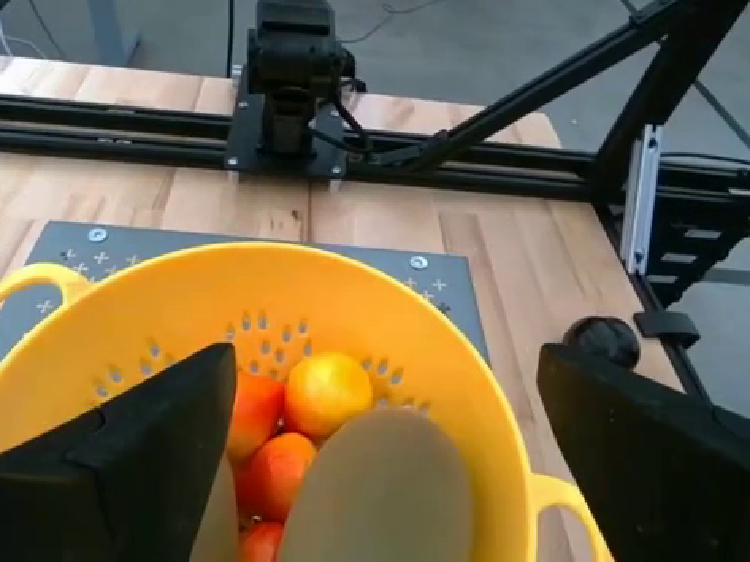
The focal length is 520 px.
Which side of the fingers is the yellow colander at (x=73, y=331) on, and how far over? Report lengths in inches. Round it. Something like 4 inches to the left.
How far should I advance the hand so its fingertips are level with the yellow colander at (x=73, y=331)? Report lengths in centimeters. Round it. The yellow colander at (x=73, y=331): 4 centimeters.
